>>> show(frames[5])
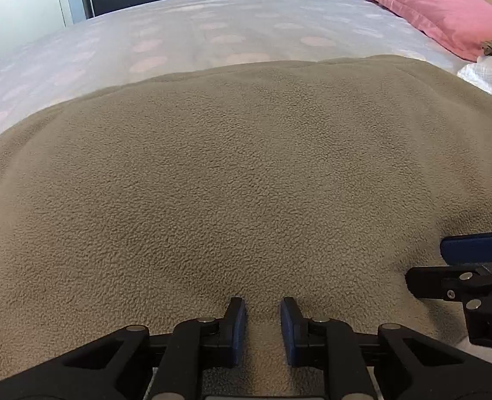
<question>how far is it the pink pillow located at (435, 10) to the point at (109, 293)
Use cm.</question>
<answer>Around 100.1 centimeters</answer>
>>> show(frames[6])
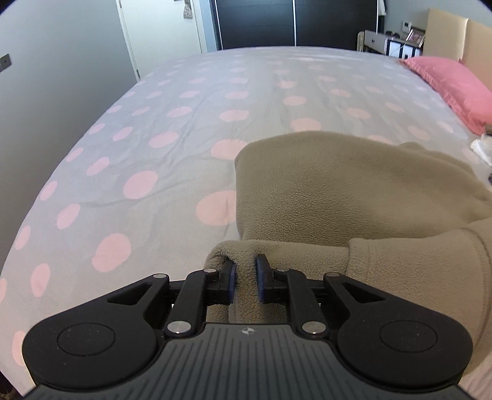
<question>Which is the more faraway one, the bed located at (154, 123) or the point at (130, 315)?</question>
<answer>The bed located at (154, 123)</answer>
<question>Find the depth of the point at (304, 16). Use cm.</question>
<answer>Around 158.1 centimeters</answer>
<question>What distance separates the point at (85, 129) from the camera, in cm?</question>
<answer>Around 137.7 centimeters</answer>
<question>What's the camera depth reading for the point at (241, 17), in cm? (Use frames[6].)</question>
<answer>Around 162.7 centimeters</answer>
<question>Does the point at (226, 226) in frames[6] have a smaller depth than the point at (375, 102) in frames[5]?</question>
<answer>No</answer>
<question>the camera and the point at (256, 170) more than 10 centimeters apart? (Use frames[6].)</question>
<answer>Yes</answer>
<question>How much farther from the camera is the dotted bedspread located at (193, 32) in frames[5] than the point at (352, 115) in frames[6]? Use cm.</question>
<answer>14.8 centimeters</answer>
